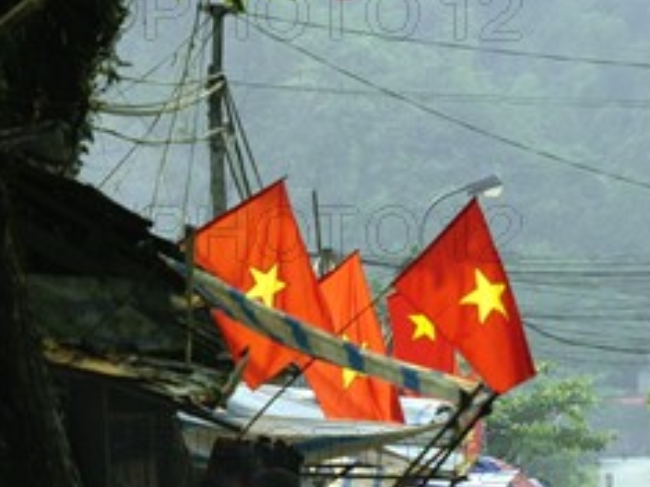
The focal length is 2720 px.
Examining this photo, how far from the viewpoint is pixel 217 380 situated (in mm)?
14999

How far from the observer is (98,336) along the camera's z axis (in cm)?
1415

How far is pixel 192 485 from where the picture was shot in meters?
20.1

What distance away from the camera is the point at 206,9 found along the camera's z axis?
24950 millimetres

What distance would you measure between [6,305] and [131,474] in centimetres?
795

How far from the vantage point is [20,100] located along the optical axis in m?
15.4

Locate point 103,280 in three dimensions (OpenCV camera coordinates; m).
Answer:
(-1.17, 0.20, 14.38)

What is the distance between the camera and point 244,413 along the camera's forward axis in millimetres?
20554

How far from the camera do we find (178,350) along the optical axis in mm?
15096

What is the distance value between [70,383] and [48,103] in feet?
6.37

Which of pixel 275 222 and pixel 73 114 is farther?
pixel 275 222

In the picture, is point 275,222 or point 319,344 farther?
point 275,222

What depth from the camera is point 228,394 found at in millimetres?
14690

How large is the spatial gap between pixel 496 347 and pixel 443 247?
85 centimetres

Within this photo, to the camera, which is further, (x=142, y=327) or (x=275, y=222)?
(x=275, y=222)

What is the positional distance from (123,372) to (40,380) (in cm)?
306

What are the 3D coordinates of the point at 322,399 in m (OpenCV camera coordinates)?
(-0.02, 1.17, 20.26)

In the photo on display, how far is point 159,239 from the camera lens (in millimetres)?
14479

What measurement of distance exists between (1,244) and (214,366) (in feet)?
16.9

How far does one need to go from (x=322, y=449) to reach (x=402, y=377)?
18.5 feet

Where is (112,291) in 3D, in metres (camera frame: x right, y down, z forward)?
(-1.12, 0.25, 14.32)
